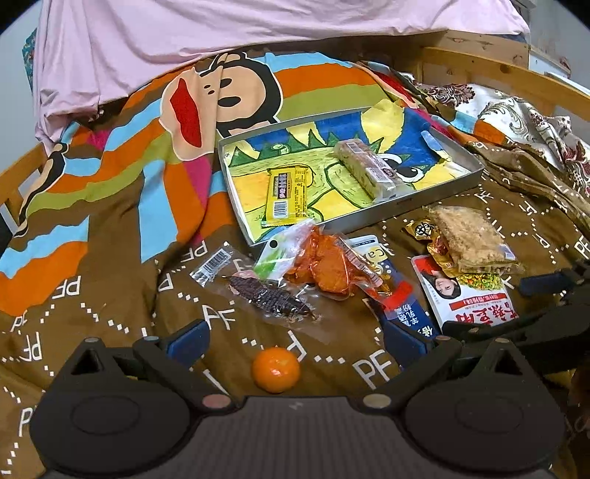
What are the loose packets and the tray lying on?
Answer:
They are lying on a colourful blanket with a brown background.
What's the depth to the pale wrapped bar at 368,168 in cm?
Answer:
32.5 centimeters
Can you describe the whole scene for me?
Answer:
A dark robot gripper with blue pads reaches over a blanket scattered with packaged foods and a round orange fruit. Behind them is a shallow tray with a bright cartoon-like picture inside, holding a couple of packets. A pale pink cloth hangs along the back, and another gripper or arm comes in from the right.
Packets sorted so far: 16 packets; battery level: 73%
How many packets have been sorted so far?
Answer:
16 packets have been sorted so far.
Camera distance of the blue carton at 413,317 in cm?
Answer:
20.3 centimeters
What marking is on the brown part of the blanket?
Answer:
It has white letters and small white dashes or dots on it.
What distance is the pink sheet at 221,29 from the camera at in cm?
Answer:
48.7 centimeters
